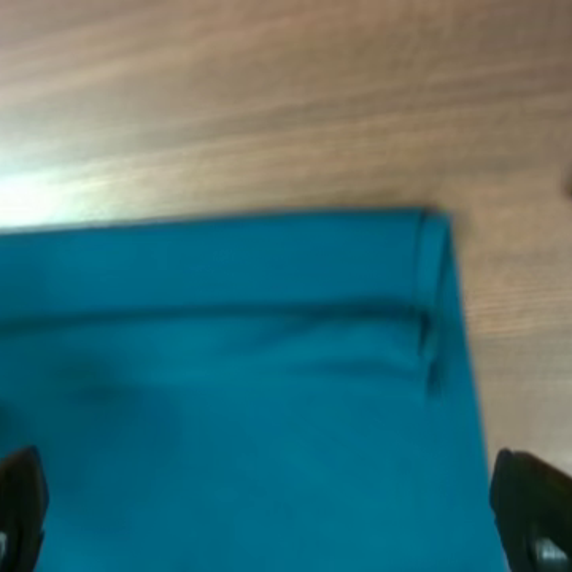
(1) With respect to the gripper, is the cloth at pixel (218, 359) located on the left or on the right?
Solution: Confirmed: left.
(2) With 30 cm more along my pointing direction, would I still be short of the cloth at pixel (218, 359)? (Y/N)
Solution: N
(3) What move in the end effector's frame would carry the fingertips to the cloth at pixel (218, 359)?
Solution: Go 4.3 cm to the left, 12.2 cm down and 22.7 cm forward.
